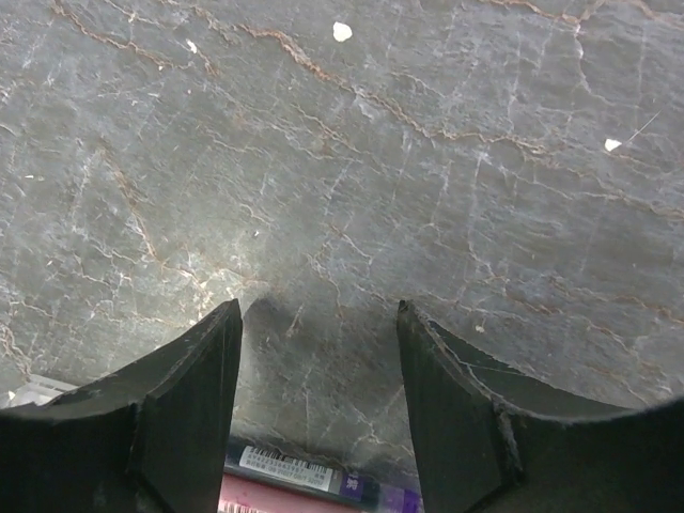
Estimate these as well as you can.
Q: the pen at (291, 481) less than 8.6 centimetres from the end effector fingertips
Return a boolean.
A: true
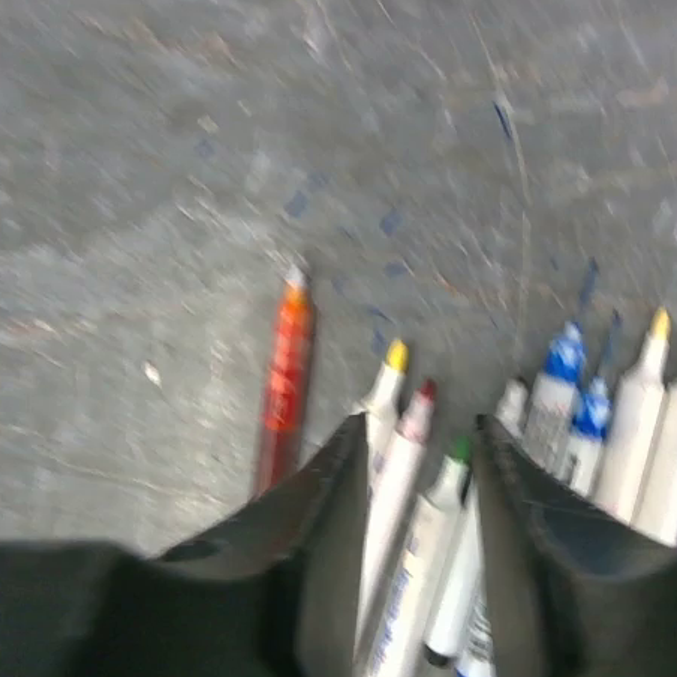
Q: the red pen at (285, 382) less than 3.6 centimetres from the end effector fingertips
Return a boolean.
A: false
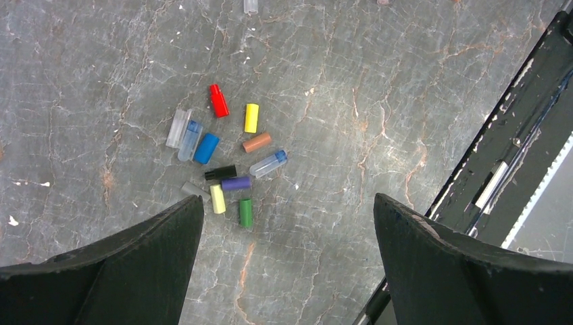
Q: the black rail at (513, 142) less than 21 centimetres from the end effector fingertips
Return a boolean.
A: false
